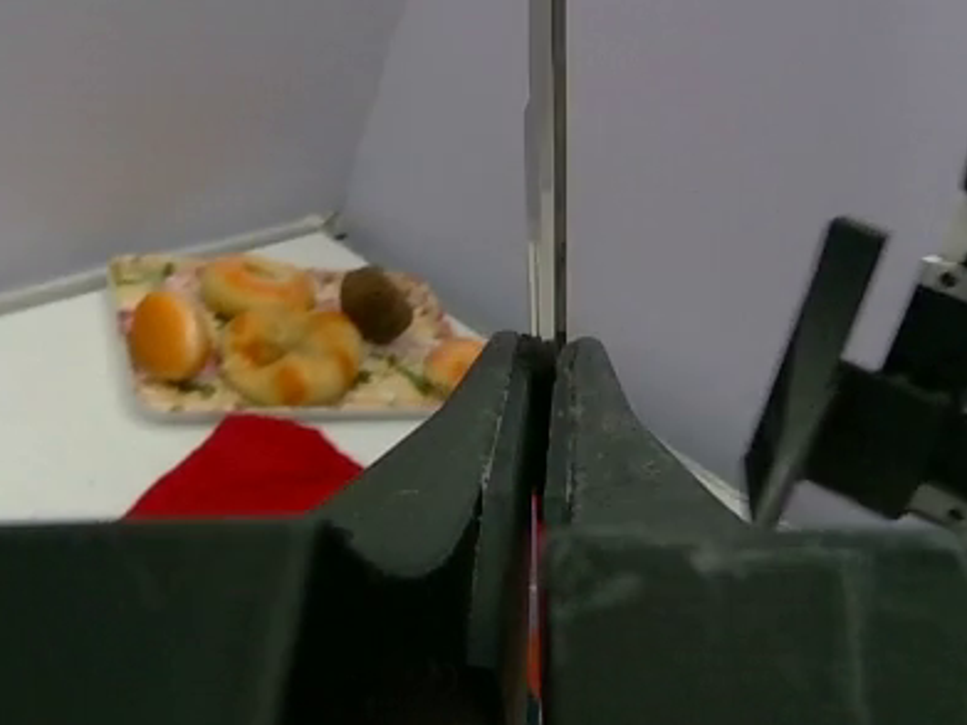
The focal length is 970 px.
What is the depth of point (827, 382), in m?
0.31
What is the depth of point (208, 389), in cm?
73.1
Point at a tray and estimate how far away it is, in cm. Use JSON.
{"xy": [391, 392], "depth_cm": 81.5}
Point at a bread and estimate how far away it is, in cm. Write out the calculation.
Pixel: (171, 330)
Opposite edges: (128, 325), (211, 349)
Span in pixels = √((211 − 128)² + (349 − 325)²) = 86 px
True span ≈ 6.6 cm
Distance from the camera = focal length × true span ÷ span in pixels = 970 × 6.6 ÷ 86 = 74.4 cm
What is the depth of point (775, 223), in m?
0.87
